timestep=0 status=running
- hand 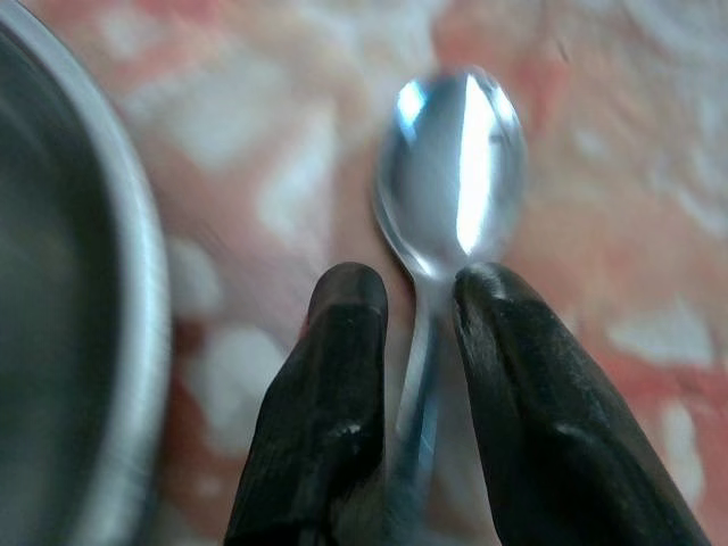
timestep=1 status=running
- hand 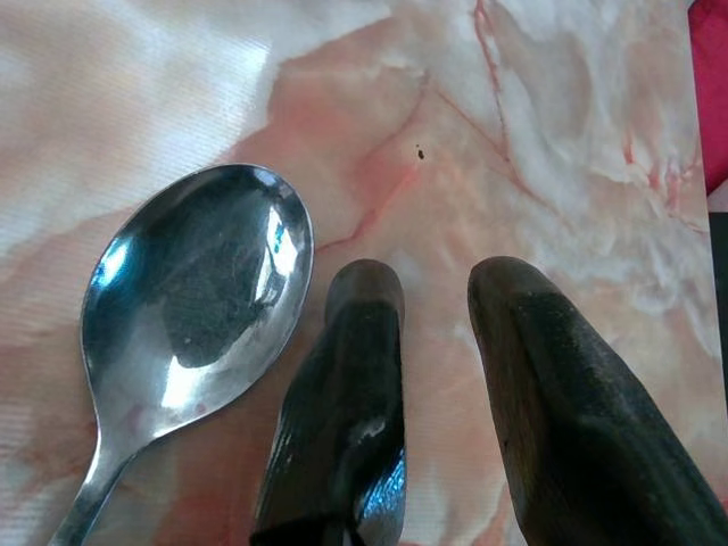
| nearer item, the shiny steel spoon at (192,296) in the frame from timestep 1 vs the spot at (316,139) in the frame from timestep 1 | The shiny steel spoon at (192,296) in the frame from timestep 1 |
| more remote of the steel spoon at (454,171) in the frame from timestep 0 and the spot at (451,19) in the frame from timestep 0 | The spot at (451,19) in the frame from timestep 0 |
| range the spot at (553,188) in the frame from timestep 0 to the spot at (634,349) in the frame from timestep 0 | 50mm |
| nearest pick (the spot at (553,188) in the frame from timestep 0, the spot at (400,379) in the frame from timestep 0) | The spot at (400,379) in the frame from timestep 0 |
